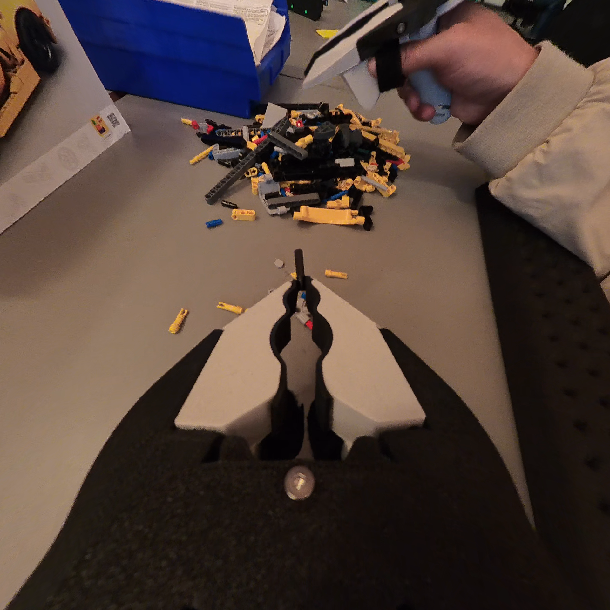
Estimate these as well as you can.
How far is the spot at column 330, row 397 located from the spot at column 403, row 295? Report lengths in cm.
18.5
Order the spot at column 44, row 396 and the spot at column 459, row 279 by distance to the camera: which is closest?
spot at column 44, row 396
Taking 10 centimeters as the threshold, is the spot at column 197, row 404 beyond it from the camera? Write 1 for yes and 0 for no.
0
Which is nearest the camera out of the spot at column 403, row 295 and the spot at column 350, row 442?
spot at column 350, row 442
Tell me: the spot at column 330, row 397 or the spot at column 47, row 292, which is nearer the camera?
spot at column 330, row 397
